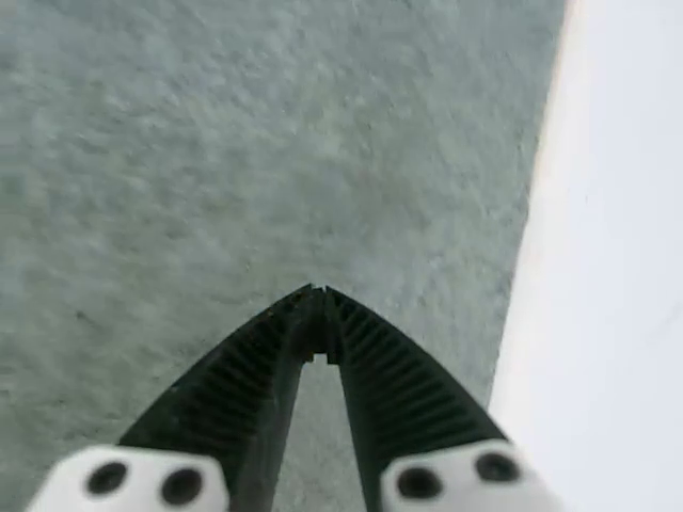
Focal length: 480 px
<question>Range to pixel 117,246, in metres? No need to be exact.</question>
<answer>0.21 metres</answer>
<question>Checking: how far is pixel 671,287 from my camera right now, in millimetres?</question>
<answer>320 millimetres</answer>
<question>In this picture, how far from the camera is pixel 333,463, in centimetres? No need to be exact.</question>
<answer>30 centimetres</answer>
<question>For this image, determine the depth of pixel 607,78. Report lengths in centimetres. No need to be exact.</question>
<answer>35 centimetres</answer>
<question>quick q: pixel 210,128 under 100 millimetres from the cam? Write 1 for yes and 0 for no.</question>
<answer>0</answer>
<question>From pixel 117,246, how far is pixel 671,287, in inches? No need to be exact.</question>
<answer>13 inches</answer>
